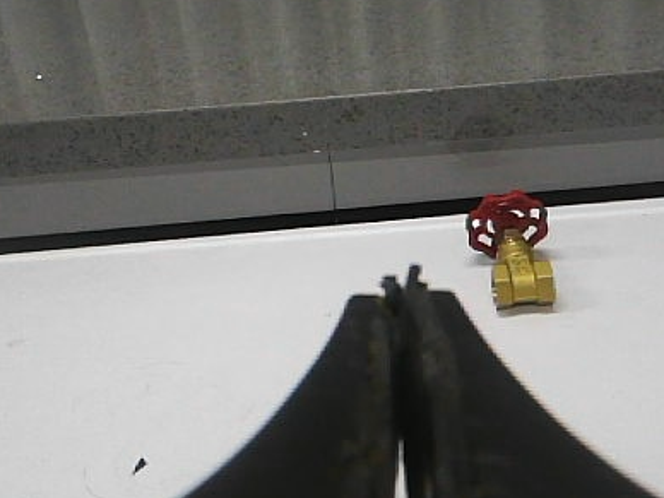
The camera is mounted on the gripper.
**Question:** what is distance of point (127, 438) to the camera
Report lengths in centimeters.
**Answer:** 43.2 cm

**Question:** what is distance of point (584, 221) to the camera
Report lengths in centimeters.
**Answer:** 56.5 cm

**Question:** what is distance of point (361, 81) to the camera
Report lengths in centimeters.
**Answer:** 58.5 cm

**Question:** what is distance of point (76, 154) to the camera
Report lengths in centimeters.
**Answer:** 59.3 cm

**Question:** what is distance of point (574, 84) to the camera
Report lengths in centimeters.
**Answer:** 54.2 cm

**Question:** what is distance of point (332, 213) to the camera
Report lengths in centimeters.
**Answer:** 61.8 cm

